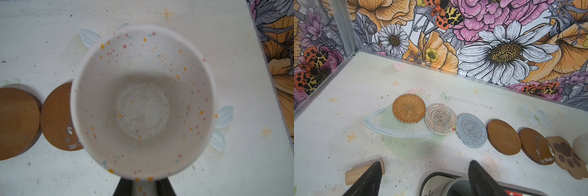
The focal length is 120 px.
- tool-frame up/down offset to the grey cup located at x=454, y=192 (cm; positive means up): -19.1
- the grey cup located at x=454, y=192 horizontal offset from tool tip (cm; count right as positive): 6.4
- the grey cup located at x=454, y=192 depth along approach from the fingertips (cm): 8.2
